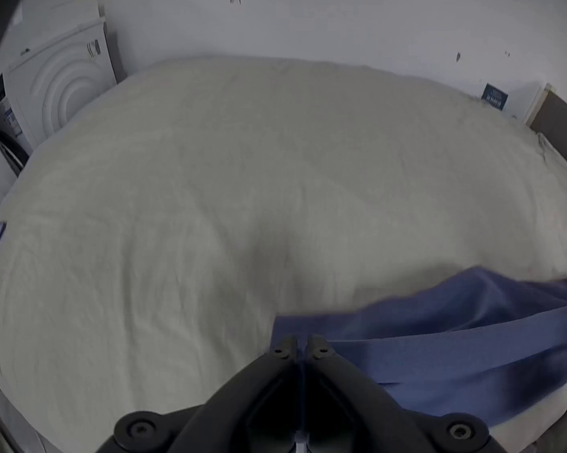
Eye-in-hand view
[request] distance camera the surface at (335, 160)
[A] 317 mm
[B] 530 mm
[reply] [A]
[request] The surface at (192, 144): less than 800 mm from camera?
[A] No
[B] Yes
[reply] [B]
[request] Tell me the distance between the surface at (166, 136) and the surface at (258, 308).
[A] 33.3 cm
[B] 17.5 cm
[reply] [A]
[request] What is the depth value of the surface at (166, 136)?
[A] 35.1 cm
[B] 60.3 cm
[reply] [A]
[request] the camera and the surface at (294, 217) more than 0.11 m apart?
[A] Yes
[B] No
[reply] [A]
